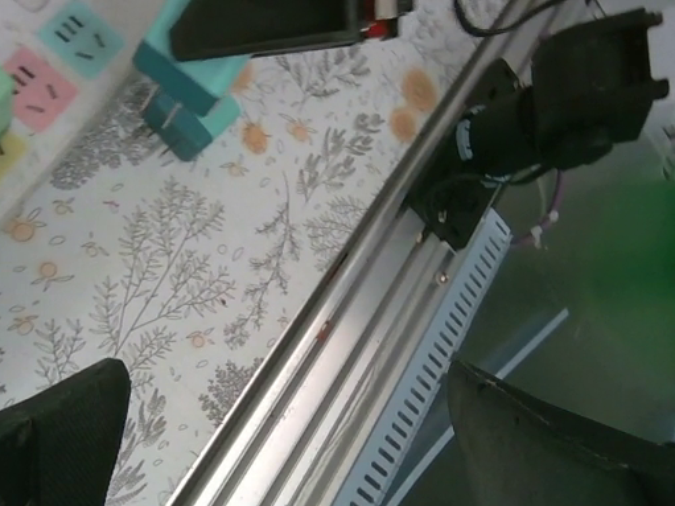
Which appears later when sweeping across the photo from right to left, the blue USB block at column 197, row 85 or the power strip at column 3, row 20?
the power strip
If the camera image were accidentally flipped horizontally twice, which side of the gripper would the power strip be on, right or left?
left
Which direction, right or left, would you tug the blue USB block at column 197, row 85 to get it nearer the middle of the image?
right
